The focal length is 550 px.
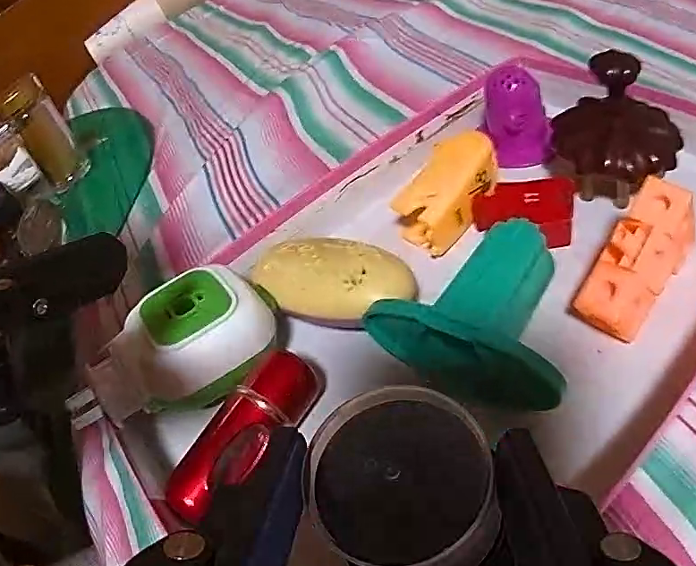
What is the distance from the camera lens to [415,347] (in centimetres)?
19.4

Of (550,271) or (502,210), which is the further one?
(502,210)

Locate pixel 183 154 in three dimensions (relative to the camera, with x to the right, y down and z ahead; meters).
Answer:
(-0.124, -0.096, 0.393)

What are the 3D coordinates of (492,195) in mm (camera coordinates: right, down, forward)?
(65, -40, 242)

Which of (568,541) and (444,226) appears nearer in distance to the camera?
(568,541)

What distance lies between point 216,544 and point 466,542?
0.052m

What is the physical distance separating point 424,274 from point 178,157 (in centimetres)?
23.6

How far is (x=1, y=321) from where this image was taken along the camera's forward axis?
0.110m

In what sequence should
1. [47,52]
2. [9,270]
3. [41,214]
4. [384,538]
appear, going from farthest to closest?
[47,52] > [41,214] > [9,270] > [384,538]

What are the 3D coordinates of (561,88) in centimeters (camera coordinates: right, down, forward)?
(12.3, -11.6, 29.2)

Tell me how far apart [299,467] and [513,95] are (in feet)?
0.739

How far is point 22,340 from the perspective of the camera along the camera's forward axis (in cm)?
11.0

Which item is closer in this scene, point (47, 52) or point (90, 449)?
point (90, 449)

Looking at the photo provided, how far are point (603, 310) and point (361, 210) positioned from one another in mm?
145

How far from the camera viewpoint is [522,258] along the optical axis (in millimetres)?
187

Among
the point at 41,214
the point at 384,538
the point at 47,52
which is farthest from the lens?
the point at 47,52

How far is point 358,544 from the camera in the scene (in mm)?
105

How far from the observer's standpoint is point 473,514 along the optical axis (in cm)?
10.3

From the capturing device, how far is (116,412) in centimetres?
19.7

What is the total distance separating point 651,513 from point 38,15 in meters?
0.926

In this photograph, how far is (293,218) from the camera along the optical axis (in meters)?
0.266

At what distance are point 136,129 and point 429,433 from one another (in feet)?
1.464

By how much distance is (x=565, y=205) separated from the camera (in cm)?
22.6
